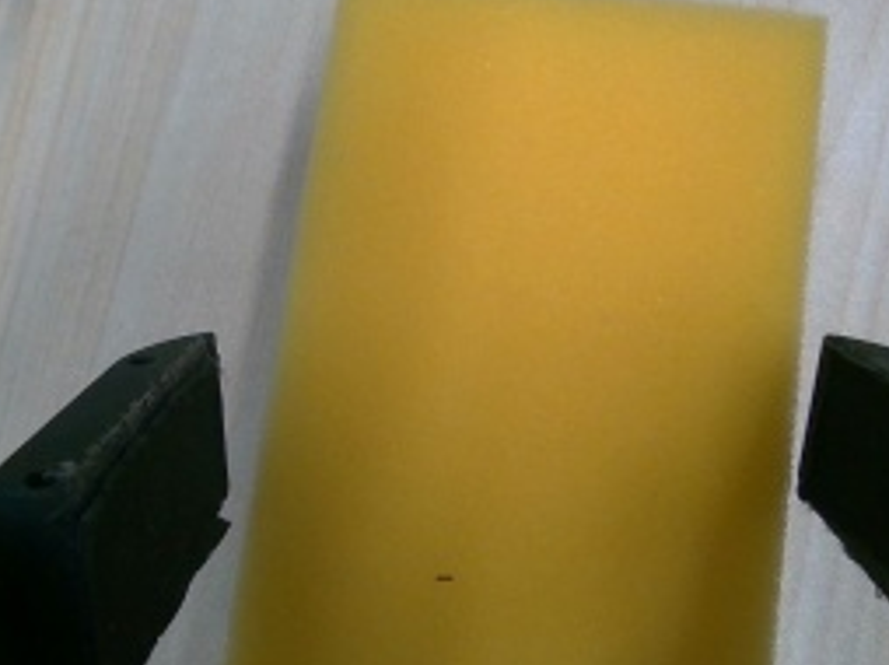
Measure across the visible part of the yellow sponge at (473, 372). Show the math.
Real span ≈ 6.6 cm
Opposite edges: (282, 355), (788, 400)
Span in pixels = √((788 − 282)² + (400 − 355)²) = 508 px
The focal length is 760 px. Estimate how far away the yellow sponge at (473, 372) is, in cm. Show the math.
Depth = focal length × real span / span in pixels = 760 × 6.6 / 508 = 9.9 cm
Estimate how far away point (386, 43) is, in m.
0.11
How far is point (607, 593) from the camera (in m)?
0.10
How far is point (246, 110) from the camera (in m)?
0.14
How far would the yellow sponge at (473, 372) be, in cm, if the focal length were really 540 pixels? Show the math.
Depth = focal length × real span / span in pixels = 540 × 6.6 / 508 = 7.0 cm
